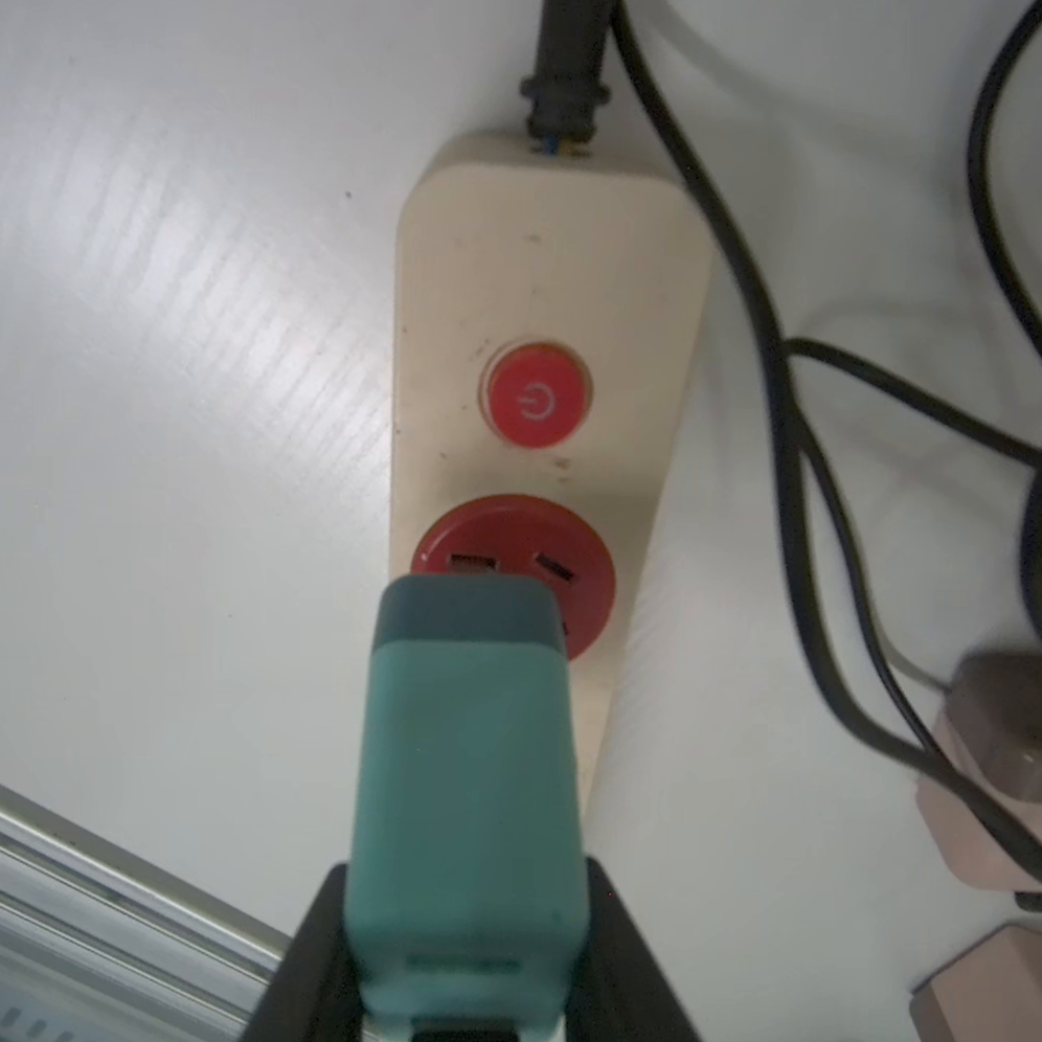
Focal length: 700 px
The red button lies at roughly 10.8 cm from the camera.
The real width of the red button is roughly 1.6 cm.
